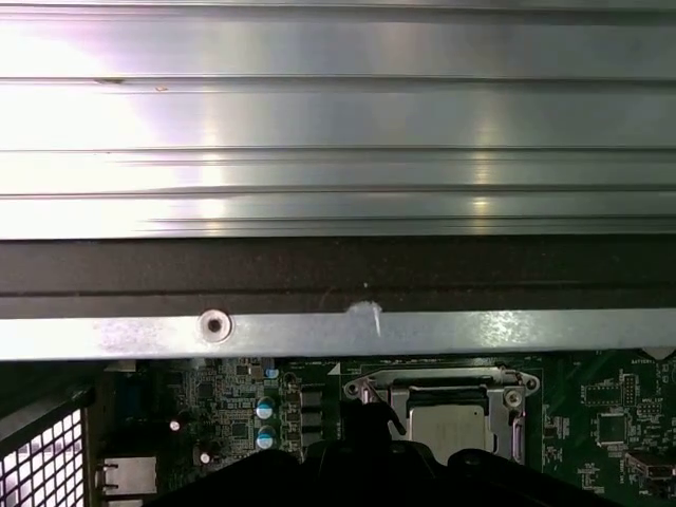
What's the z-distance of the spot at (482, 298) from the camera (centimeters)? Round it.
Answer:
7
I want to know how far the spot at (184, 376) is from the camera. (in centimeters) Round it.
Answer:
21
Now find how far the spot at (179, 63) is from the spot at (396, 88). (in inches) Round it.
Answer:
5
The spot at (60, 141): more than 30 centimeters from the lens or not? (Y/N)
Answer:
N
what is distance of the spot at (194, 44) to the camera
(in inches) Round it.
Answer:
9
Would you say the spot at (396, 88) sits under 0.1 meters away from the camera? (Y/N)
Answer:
N
